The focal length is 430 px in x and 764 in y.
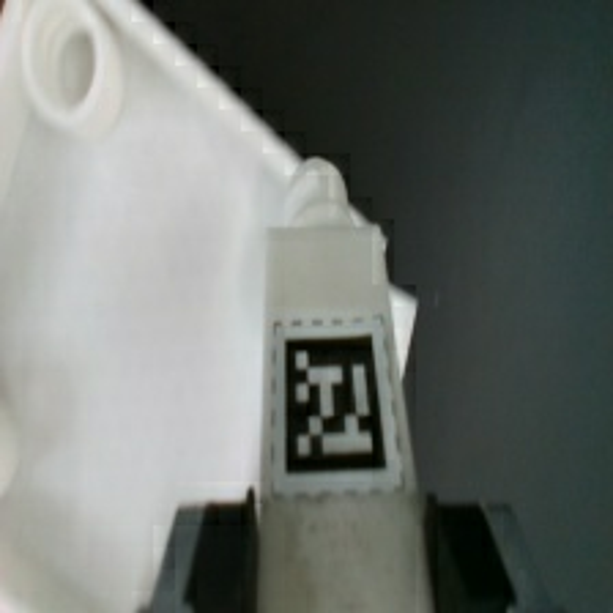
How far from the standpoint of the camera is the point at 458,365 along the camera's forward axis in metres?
0.23

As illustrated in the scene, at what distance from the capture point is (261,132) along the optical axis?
209 millimetres

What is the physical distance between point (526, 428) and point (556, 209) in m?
0.07

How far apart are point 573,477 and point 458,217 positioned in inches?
4.03

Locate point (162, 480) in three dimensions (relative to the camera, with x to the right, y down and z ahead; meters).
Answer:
(-0.073, 0.049, 0.213)

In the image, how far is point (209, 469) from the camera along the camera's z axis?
0.706 feet

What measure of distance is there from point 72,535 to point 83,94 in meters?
0.12

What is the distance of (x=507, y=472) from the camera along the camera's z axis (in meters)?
0.23

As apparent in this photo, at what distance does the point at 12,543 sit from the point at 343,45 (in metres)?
0.21

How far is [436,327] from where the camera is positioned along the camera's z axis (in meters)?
0.22

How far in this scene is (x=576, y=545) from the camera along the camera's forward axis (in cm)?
23.5

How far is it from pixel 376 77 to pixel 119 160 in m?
0.13

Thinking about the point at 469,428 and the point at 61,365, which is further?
the point at 469,428

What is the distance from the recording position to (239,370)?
21.4cm

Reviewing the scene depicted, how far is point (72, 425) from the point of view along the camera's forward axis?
0.683 feet

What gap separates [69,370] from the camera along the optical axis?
0.678 feet

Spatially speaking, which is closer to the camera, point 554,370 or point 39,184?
point 39,184

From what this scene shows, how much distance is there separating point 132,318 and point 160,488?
4.9cm

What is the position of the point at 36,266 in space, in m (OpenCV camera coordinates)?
(-0.128, -0.009, 0.203)

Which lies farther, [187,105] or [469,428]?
[469,428]

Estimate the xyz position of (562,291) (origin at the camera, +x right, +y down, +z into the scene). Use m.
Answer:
(0.132, -0.003, 0.227)
